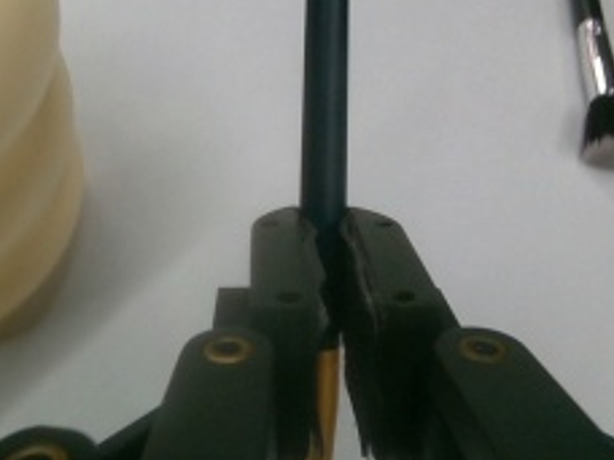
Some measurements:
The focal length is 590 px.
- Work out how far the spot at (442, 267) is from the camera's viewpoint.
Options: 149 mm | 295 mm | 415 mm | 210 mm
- 210 mm
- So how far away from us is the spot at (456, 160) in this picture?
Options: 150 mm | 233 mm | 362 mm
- 233 mm
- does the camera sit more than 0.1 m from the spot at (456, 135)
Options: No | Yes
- Yes
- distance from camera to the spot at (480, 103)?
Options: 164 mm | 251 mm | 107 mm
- 251 mm
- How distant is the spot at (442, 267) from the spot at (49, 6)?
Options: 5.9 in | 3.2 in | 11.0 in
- 5.9 in
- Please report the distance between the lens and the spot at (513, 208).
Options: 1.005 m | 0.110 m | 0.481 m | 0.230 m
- 0.230 m
